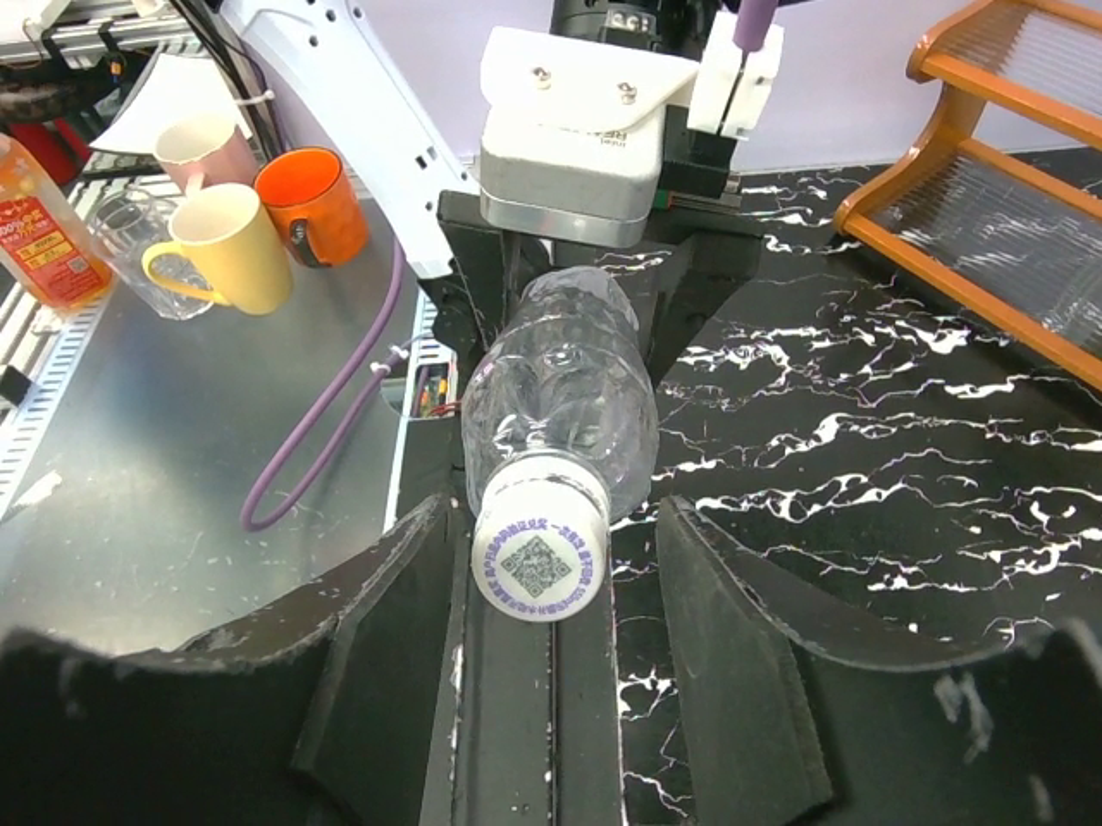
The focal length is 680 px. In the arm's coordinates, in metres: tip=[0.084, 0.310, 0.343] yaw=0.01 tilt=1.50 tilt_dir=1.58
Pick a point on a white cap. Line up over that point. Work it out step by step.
White cap: pixel (541, 529)
Spot straight below the gripper: (549, 508)
Offset right in the picture ≈ -0.002 m
Offset up in the picture ≈ -0.006 m
Picture right, in the arm's axes = (cos(yaw), sin(yaw)) = (cos(0.01), sin(0.01)) = (1.000, 0.010)
Picture up, in the arm's axes = (-sin(yaw), cos(yaw)) = (-0.010, 1.000)
Move = offset right × picture right + offset up × picture up = -0.002 × (1.000, 0.010) + (-0.006) × (-0.010, 1.000) = (-0.002, -0.006) m
Target = tip + move = (0.084, 0.310) + (-0.002, -0.006) = (0.082, 0.304) m
Distance to move = √((-0.002)² + (-0.006)²) = 0.006 m
Lined up before moving (within 0.02 m)? 0.006 < 0.02, so yes
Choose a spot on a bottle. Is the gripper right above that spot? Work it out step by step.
Bottle: pixel (560, 417)
Spot straight below the gripper: (549, 508)
Offset right in the picture ≈ 0.001 m
Offset up in the picture ≈ 0.034 m
Picture right, in the arm's axes = (cos(yaw), sin(yaw)) = (cos(0.01), sin(0.01)) = (1.000, 0.010)
Picture up, in the arm's axes = (-sin(yaw), cos(yaw)) = (-0.010, 1.000)
Move = offset right × picture right + offset up × picture up = 0.001 × (1.000, 0.010) + 0.034 × (-0.010, 1.000) = (0.001, 0.034) m
Target = tip + move = (0.084, 0.310) + (0.001, 0.034) = (0.085, 0.344) m
Distance to move = √(0.001² + 0.034²) = 0.034 m
Lined up (within 0.02 m)? 0.034 ≥ 0.02, so no
